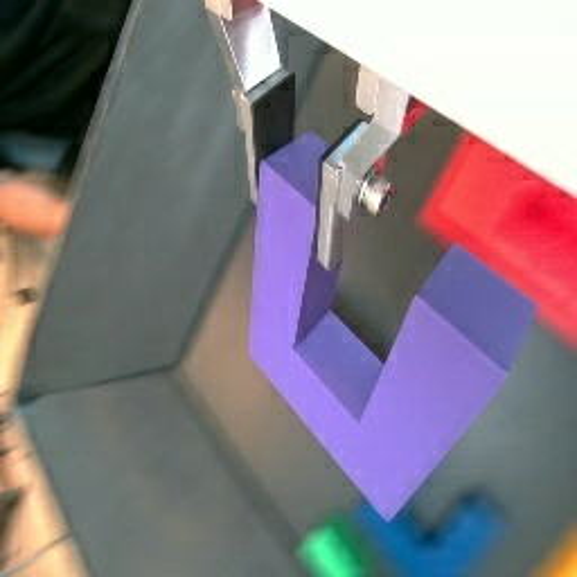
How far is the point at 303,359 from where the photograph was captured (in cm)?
17.0

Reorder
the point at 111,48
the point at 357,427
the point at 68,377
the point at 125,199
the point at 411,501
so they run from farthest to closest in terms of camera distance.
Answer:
the point at 111,48, the point at 68,377, the point at 125,199, the point at 411,501, the point at 357,427

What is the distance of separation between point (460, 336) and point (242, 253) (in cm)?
42.4

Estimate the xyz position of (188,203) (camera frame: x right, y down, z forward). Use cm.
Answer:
(-13.0, -8.8, 48.7)

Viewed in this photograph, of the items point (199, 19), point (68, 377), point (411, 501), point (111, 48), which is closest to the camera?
point (411, 501)

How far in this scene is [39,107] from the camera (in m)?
0.751

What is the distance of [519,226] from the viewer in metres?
0.310

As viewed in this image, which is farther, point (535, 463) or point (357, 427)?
point (535, 463)

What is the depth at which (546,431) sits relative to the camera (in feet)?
1.110

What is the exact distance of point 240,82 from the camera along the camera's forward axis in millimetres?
128

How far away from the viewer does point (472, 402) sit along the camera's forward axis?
4.24 inches

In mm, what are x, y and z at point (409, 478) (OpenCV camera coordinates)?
(52, 58, 142)

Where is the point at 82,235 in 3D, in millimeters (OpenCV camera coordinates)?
(-272, -54, 476)

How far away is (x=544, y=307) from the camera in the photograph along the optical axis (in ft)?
0.989

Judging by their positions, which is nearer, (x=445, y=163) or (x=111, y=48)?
(x=445, y=163)

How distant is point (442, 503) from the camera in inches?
14.90

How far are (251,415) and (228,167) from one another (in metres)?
0.261

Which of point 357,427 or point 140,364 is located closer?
point 357,427

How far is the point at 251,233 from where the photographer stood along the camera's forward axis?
0.504 meters

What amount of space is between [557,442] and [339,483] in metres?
0.229

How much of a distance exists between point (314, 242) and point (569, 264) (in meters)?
0.280

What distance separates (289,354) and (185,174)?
1.175ft

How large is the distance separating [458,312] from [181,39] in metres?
0.438
